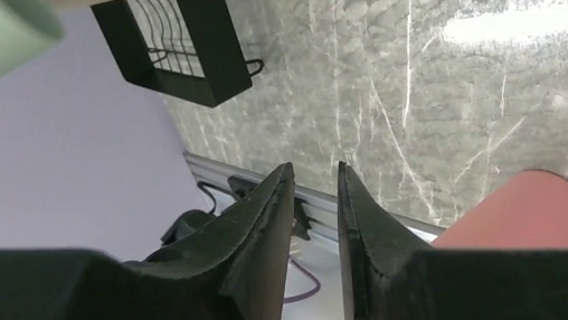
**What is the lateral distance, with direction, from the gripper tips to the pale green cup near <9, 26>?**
233 millimeters left

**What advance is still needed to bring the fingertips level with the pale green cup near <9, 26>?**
176 millimeters

